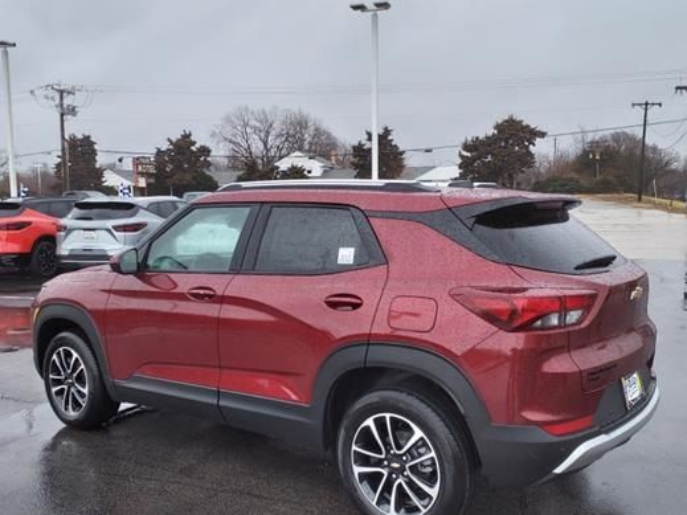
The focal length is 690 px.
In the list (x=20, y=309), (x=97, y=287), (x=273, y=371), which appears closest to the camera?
(x=273, y=371)

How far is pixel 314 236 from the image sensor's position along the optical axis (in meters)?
3.72

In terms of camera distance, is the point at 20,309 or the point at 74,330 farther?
the point at 20,309

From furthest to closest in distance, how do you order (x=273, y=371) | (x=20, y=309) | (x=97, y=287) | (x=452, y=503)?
(x=20, y=309) > (x=97, y=287) > (x=273, y=371) > (x=452, y=503)

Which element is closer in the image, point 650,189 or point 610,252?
point 610,252

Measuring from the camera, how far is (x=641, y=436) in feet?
15.4

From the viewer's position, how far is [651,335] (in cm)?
378

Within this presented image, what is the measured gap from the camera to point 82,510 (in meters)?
3.76

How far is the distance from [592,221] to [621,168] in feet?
158

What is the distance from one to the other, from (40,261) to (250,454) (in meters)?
11.1

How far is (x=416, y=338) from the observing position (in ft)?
10.4

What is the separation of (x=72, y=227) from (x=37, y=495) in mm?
9080

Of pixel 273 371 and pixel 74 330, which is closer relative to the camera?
pixel 273 371

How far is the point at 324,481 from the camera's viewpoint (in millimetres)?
4057

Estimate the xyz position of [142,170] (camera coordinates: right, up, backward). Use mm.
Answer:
(-18417, 7991, -62879)

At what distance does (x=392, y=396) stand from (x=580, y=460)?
2.93 feet

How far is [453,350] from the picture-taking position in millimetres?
3097

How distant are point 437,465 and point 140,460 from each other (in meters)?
2.16

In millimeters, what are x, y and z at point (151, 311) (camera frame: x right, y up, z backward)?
(-1202, -340, -4284)

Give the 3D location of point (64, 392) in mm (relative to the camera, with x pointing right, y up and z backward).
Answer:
(-2051, -991, -5004)

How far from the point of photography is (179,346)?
4.15 m

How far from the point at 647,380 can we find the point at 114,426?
364 centimetres

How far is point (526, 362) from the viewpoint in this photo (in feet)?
9.76
